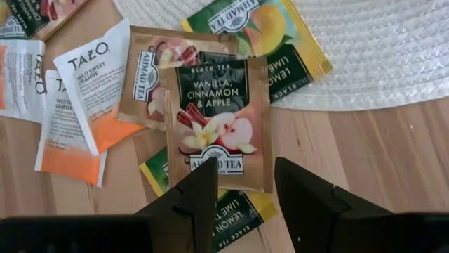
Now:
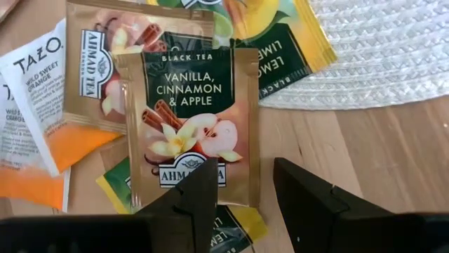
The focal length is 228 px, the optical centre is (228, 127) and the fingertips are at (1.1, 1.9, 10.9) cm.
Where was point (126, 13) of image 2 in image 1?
[172, 38]
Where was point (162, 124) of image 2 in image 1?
[192, 122]
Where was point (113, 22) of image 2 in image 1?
[162, 44]
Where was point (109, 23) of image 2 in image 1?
[159, 46]
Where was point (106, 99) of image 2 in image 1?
[152, 102]
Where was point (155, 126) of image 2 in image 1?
[186, 124]
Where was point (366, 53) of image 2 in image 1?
[353, 68]
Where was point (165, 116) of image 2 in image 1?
[194, 115]
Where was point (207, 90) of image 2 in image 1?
[226, 93]
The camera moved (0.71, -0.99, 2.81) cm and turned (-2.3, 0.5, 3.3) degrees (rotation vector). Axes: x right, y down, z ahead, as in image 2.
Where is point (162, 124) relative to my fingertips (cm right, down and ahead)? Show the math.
In image 1: (192, 122)
Lens distortion: small
Without the rotation = (192, 122) rotated by (2.3, -0.5, -3.3) degrees = (189, 115)
Parallax in x = 189 - 162 = 27 px
Pixels from centre = 189 - 228 = -39 px
Depth = (focal length * move right - pixels from centre * move ahead) / parallax = (228 * 0.71 - (-39) * 2.81) / 27 = (161.88 - (-109.59)) / 27 = 271.47 / 27 = 10.1 cm
Right of the camera = (x - centre x) * depth / focal length = (162 - 228) * 10.1 / 228 = -2.9 cm
Down from the camera = (y - centre y) * depth / focal length = (124 - 127) * 10.1 / 228 = -0.1 cm
Offset = (right, down, depth) - fingertips = (-2.9, -0.1, 10.1) - (1.1, 1.9, 10.9) = (-4.0, -2.0, -0.8) cm
Would the fingertips close on that exact spot? no
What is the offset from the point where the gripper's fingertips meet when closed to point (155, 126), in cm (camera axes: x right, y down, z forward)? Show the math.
In image 1: (186, 124)
Lens distortion: small
Without the rotation = (186, 124) rotated by (2.3, -0.5, -3.3) degrees = (184, 117)
Parallax in x = 184 - 155 = 29 px
Pixels from centre = 184 - 228 = -44 px
Depth = (focal length * move right - pixels from centre * move ahead) / parallax = (228 * 0.71 - (-44) * 2.81) / 29 = (161.88 - (-123.64)) / 29 = 285.52 / 29 = 9.8 cm
Right of the camera = (x - centre x) * depth / focal length = (155 - 228) * 9.8 / 228 = -3.1 cm
Down from the camera = (y - centre y) * depth / focal length = (126 - 127) * 9.8 / 228 = 0.0 cm
Offset = (right, down, depth) - fingertips = (-3.1, 0.0, 9.8) - (1.1, 1.9, 10.9) = (-4.2, -1.9, -1.1) cm
Would the fingertips close on that exact spot? no
